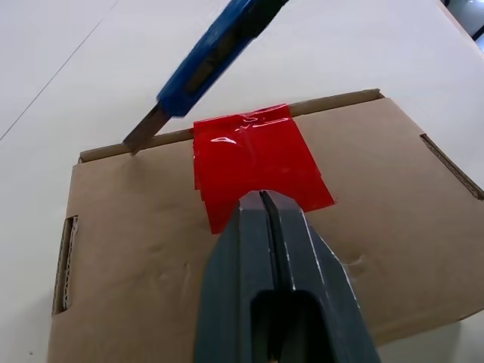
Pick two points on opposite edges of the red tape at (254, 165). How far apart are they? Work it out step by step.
Physical span: about 4.9 cm
Endpoints: (195, 180), (310, 152)
Span in pixels = sqrt((310 - 195)^2 + (180 - 152)^2) = 118 px
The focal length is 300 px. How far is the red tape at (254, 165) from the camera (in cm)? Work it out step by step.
Depth = focal length * physical span / span in pixels = 300 * 4.9 / 118 = 12.5 cm
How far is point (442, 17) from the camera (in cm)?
29.9
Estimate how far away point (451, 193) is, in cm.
11.2
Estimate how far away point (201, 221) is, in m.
0.11
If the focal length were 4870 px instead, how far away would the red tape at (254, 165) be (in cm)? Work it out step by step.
Depth = focal length * physical span / span in pixels = 4870 * 4.9 / 118 = 202.2 cm
